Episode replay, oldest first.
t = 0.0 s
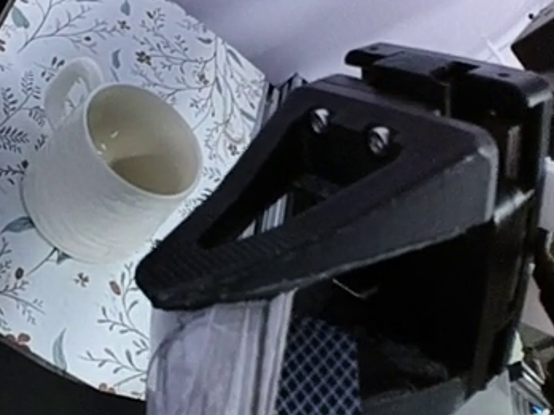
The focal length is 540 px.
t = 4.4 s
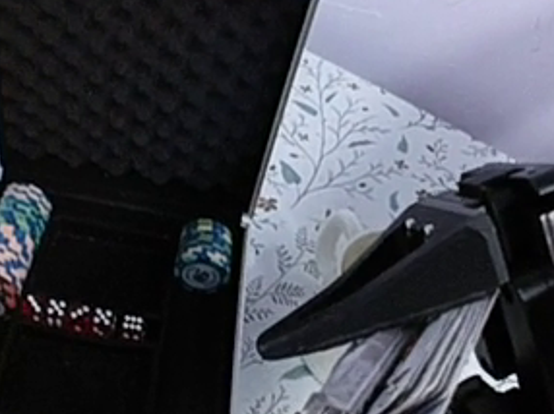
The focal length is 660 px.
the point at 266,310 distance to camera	0.490 m
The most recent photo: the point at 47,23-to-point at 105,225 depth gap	0.090 m
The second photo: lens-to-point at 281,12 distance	0.378 m
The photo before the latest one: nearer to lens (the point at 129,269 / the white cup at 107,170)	The white cup at 107,170
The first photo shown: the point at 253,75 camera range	0.656 m
